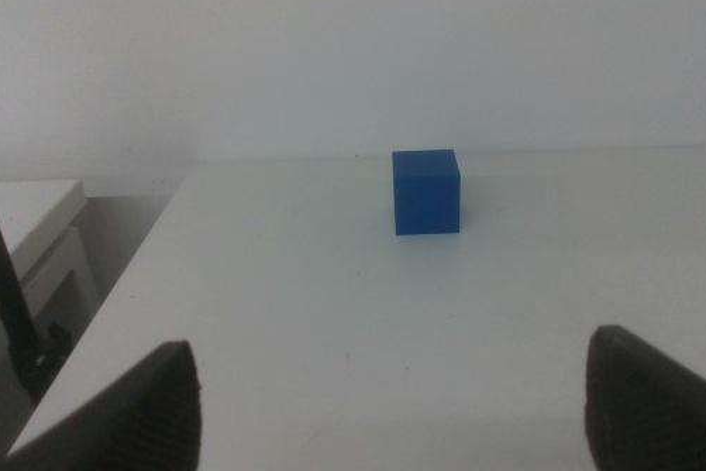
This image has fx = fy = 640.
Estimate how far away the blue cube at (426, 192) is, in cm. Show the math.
True span ≈ 6.7 cm
Endpoints: (425, 151), (428, 233)
Span in pixels = √((428 - 425)² + (233 - 151)²) = 82 px
Depth = focal length × true span / span in pixels = 640 × 6.7 / 82 = 52.3 cm
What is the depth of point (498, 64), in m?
0.595
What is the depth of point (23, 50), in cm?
61.2
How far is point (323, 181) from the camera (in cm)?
61.0
